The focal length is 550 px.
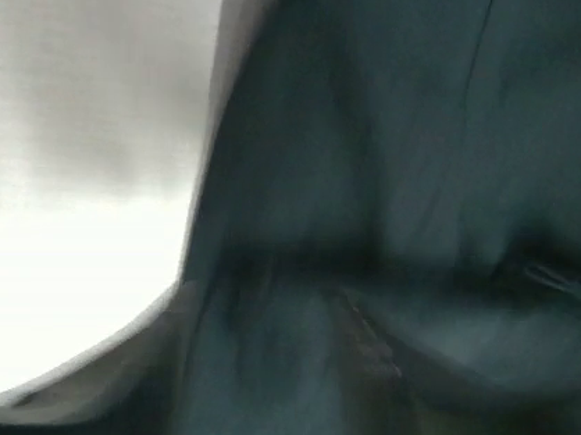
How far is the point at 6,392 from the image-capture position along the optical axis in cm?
19.4

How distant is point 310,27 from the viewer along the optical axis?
0.16 m

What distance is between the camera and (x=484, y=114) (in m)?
0.19

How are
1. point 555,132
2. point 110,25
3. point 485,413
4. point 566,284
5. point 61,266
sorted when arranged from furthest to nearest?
point 566,284 → point 555,132 → point 61,266 → point 110,25 → point 485,413

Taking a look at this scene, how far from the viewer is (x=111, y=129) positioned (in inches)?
6.13

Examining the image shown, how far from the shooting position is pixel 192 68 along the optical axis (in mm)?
154

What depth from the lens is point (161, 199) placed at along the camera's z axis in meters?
0.17

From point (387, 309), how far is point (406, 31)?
0.11 metres

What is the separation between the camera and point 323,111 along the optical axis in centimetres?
17.2

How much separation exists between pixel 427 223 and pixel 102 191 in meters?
0.12

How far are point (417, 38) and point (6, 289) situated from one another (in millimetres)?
152

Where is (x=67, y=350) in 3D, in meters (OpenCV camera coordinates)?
(-0.080, 0.048, 0.193)

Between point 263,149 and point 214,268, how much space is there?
47mm

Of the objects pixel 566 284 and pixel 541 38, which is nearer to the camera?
pixel 541 38

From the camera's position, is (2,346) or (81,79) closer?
(81,79)

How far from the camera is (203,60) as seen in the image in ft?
0.50

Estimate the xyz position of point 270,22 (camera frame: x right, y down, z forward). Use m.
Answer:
(-0.006, -0.055, 0.153)

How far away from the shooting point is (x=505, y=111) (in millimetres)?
194

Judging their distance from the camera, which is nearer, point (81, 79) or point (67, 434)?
point (67, 434)

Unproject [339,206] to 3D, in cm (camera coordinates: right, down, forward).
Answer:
(1.7, -0.4, 19.0)

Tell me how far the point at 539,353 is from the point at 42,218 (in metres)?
0.22

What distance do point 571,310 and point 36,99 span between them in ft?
0.76

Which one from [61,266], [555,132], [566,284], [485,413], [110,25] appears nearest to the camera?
[485,413]
